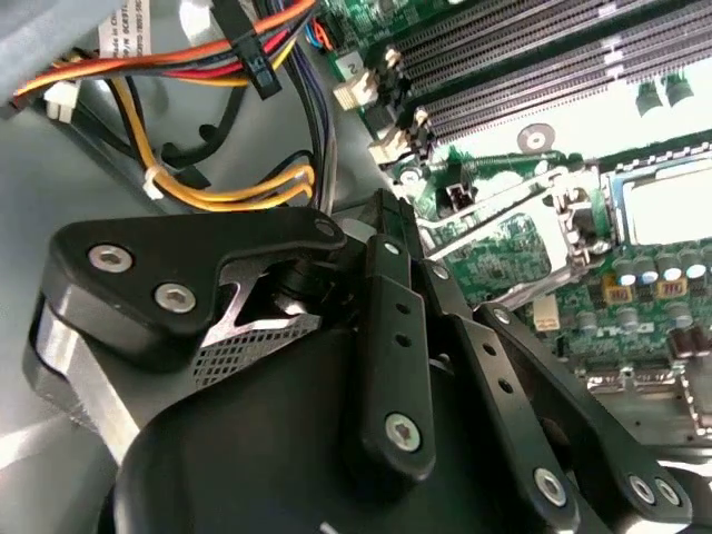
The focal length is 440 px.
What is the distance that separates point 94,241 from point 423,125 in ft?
0.321

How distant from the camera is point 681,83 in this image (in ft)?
0.386

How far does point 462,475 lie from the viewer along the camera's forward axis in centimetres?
7.3

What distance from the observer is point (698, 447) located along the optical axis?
178 mm

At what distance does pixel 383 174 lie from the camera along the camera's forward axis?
0.174m

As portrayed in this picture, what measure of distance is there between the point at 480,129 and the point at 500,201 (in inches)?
1.43

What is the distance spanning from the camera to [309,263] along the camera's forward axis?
0.112 meters

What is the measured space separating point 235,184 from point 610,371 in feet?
0.698

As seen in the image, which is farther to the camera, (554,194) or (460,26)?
(554,194)

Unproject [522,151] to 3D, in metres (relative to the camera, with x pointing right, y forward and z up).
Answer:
(0.055, 0.144, 0.037)

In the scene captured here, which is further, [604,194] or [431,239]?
[431,239]

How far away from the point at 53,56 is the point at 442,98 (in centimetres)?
10.0

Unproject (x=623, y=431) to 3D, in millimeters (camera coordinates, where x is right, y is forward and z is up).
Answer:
(61, 98, -38)

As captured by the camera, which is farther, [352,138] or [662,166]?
[352,138]

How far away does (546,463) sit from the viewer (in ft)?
0.242

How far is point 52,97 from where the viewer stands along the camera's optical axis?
0.501 feet

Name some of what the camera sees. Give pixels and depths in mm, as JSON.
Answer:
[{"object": "socket", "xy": [666, 205], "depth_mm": 140}, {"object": "hinged metal plate", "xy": [501, 248], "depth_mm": 181}]

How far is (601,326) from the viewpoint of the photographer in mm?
210
